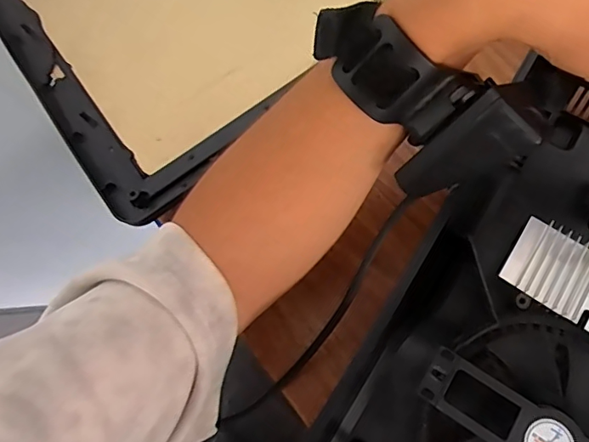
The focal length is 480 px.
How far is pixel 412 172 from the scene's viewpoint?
0.723ft

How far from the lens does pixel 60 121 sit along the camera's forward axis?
363mm

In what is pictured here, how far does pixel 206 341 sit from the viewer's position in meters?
0.254

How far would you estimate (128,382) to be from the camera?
0.757 feet

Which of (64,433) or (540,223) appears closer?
(64,433)

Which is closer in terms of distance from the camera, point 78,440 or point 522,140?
point 522,140

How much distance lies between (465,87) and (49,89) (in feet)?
1.026

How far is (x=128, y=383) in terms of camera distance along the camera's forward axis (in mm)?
231

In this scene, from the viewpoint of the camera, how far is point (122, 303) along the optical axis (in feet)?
0.809

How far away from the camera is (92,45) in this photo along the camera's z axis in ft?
1.234

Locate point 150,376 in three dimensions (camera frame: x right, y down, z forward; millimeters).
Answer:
(-62, 67, 238)

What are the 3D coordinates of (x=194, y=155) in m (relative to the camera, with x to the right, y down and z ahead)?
(-0.066, -0.046, 0.338)

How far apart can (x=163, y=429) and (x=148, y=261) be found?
8.1 centimetres

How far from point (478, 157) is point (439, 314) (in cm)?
13.9

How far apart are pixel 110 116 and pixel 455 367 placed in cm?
27.8

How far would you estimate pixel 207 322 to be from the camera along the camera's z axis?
0.839ft

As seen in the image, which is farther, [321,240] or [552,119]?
[552,119]

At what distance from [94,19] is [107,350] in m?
0.267

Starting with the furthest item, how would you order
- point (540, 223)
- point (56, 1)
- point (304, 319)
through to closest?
point (56, 1)
point (304, 319)
point (540, 223)

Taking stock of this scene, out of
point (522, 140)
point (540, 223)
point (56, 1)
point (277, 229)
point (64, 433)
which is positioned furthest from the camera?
point (56, 1)

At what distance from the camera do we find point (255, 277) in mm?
268

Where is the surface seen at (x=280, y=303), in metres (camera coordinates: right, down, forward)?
(-0.007, 0.054, 0.340)

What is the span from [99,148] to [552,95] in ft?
1.047
